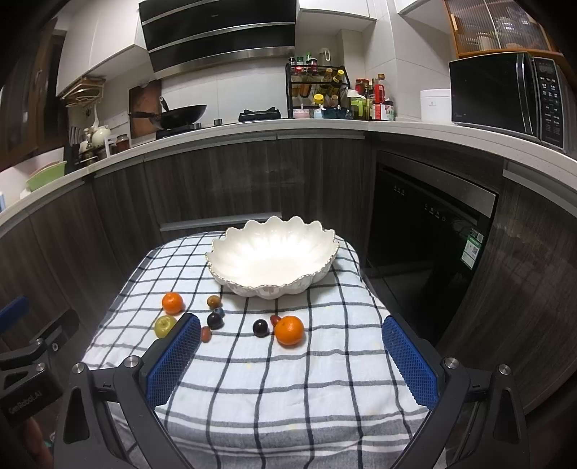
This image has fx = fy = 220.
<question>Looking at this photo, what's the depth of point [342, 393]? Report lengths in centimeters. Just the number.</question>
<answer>23.7</answer>
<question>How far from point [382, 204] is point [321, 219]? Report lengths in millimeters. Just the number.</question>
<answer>276</answer>
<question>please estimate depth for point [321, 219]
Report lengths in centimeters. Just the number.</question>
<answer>96.5</answer>
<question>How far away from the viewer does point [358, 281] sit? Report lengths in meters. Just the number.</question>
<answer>0.438</answer>
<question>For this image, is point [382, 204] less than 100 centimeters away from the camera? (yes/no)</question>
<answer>Yes.</answer>
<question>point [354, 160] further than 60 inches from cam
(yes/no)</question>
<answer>No.</answer>
